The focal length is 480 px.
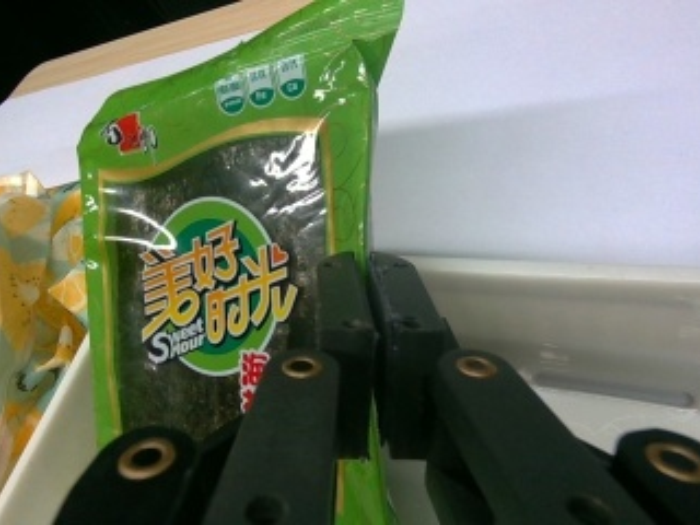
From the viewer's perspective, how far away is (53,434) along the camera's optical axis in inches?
5.79

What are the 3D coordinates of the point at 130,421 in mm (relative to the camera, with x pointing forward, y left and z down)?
(137, 65, 47)

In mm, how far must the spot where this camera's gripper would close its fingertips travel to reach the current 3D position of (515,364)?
57

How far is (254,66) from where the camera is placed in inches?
4.19

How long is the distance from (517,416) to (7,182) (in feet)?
0.835

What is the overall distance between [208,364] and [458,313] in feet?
0.231

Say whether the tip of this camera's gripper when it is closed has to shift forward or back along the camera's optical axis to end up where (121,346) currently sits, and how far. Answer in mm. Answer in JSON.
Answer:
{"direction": "forward", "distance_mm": 27}

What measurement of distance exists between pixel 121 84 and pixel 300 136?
32.5 cm

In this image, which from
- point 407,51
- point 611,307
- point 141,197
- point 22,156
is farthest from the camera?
point 22,156

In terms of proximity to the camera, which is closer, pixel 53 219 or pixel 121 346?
pixel 121 346

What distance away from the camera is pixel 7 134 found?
1.325 ft

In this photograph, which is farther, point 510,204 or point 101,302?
point 510,204

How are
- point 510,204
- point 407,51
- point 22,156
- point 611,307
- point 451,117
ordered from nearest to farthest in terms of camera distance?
point 611,307
point 510,204
point 451,117
point 407,51
point 22,156

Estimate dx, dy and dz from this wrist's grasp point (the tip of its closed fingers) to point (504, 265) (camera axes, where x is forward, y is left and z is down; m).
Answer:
(0.009, -0.037, -0.006)

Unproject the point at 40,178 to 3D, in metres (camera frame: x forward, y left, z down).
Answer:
(0.326, 0.222, -0.061)

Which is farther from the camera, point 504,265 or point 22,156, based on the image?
point 22,156

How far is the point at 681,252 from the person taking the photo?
0.141 metres

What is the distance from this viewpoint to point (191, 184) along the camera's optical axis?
0.129 meters

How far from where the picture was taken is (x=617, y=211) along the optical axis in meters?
0.154

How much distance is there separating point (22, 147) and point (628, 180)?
424 mm

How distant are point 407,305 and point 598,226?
10.2cm

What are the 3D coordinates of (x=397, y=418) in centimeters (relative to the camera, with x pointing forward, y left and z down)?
(7.5, -0.7, 2.4)

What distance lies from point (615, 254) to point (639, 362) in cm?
3.7

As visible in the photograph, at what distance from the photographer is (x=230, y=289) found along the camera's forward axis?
0.120 m

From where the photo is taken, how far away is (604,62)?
0.615 ft

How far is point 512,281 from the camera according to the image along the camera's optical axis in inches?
4.74

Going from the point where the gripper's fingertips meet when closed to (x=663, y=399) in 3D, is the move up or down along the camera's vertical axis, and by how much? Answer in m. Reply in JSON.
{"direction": "down", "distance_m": 0.028}
